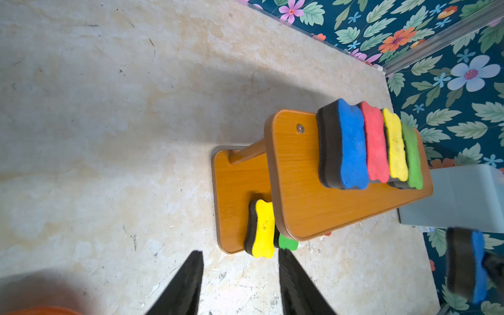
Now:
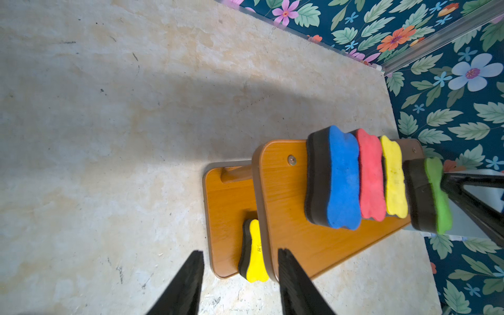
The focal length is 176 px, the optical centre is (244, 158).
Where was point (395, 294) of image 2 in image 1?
[393, 286]
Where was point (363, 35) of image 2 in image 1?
[365, 35]
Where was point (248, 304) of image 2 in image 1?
[253, 281]
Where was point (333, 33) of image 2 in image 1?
[336, 32]
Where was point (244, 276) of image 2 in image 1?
[250, 252]
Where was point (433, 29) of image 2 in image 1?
[433, 31]
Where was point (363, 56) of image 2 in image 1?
[365, 56]
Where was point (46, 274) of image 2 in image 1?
[68, 235]
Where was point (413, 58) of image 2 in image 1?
[413, 59]
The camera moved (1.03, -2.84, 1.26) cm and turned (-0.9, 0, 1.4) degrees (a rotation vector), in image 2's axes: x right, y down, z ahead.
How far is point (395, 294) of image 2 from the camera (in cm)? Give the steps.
Match in image 1: (393, 286)
Lens distortion: small, but non-square pixels can throw off triangulation
Depth by eye ≈ 42.1 cm
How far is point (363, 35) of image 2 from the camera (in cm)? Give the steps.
Match in image 1: (365, 35)
Lens distortion: small, but non-square pixels can throw off triangulation
Depth by eye ≈ 48.8 cm
